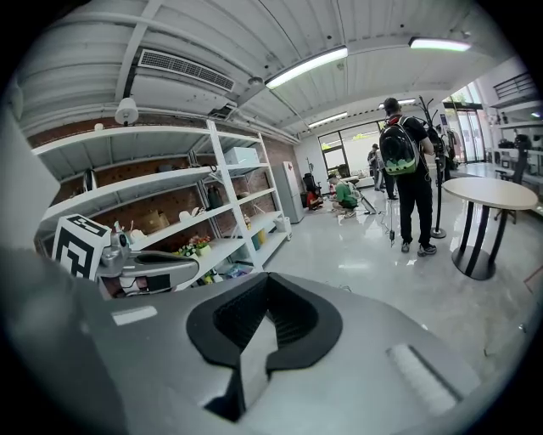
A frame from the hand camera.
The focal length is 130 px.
Report the depth value at point column 317, row 202. Answer in m. Reply in plain English. Depth: 3.36 meters.
Report the depth value at point column 302, row 268. Answer in m. Reply in plain English. Depth: 1.48 meters.
Report the depth value at point column 163, row 213. Answer in m. Reply in plain English. Depth: 0.93 meters.
Report the depth value at point column 310, row 202. Answer in m. Reply in plain English. Depth: 3.40 meters.
Report the depth value at point column 260, row 238. Answer in m. Reply in plain English. Depth: 2.02 meters.
Report the depth value at point column 355, row 179. Answer in m. Reply in plain English. Depth: 3.61 meters.
How far is point column 210, row 107 from where the picture was taken? Answer in m. Reply in plain English. Somewhere near 1.45 meters.
